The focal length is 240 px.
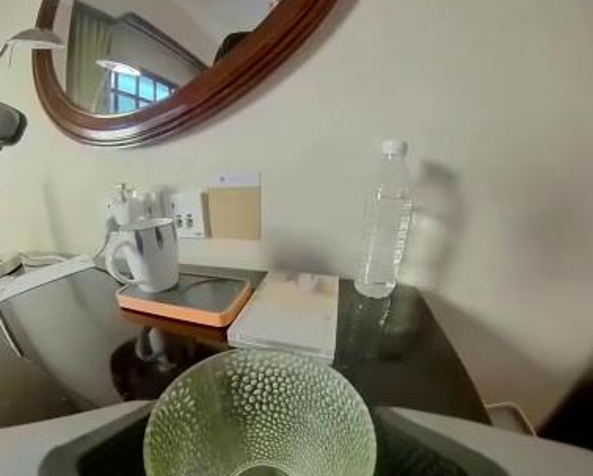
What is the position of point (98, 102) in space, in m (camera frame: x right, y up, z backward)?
(-0.407, 0.313, -0.392)

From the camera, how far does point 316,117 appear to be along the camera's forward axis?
36.9cm

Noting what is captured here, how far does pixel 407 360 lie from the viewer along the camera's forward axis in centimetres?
21.6

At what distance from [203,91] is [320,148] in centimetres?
21.2

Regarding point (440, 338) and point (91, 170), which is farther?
point (91, 170)

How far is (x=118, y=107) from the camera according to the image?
387 millimetres

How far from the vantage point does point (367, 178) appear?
0.380m

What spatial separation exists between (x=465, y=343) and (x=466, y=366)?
0.233ft

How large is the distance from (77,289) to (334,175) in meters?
0.489

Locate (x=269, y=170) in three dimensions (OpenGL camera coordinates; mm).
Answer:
(-44, 114, -398)

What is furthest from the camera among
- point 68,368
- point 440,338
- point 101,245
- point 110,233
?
point 101,245

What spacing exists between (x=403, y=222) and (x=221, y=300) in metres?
0.268

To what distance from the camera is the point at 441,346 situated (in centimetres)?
23.9

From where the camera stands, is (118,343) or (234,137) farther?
(234,137)

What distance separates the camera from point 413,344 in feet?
0.791

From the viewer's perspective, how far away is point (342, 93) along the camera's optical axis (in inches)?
14.01

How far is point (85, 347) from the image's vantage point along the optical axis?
189 mm

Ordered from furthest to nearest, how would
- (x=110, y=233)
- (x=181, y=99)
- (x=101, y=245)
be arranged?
(x=101, y=245), (x=110, y=233), (x=181, y=99)

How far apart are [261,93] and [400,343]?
1.363 ft

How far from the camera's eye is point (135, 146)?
410 millimetres

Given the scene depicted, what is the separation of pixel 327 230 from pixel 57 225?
729 mm

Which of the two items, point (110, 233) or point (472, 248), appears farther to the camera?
point (110, 233)

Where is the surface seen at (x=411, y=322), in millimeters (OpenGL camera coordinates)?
(155, -106, -285)
